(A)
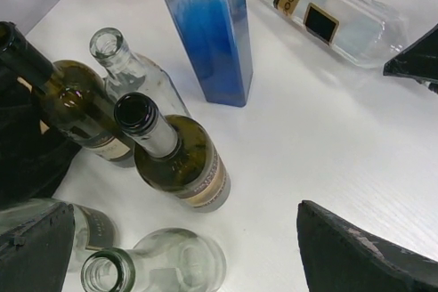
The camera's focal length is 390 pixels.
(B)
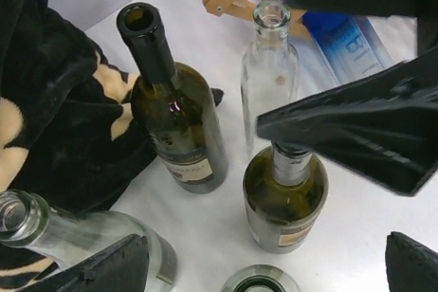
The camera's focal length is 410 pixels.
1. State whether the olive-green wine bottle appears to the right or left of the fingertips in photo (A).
left
